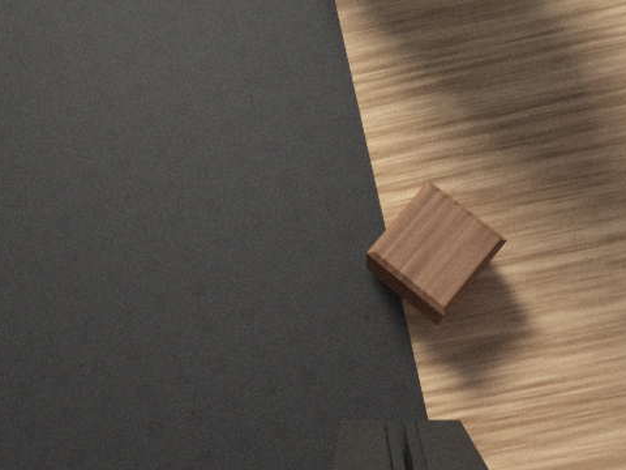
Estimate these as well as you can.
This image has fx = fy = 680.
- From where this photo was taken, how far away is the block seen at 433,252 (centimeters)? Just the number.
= 14.8
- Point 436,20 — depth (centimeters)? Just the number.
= 18.5
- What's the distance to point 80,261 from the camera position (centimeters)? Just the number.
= 17.8
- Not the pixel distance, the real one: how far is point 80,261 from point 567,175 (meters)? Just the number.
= 0.127
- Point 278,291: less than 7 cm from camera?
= No.
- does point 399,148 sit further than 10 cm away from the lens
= Yes.
